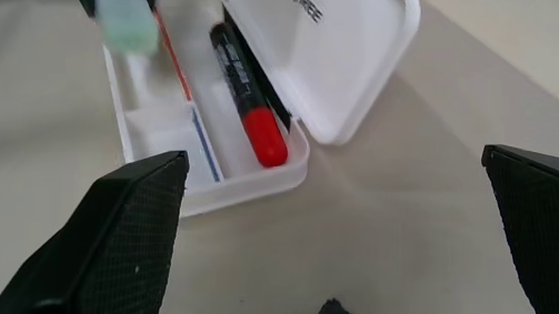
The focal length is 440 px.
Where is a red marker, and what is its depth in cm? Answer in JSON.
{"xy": [256, 114], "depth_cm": 22.8}
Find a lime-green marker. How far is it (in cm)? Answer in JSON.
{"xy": [125, 14], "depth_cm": 22.5}
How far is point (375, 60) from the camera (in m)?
0.195
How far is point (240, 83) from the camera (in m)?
0.244
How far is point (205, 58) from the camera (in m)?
0.289
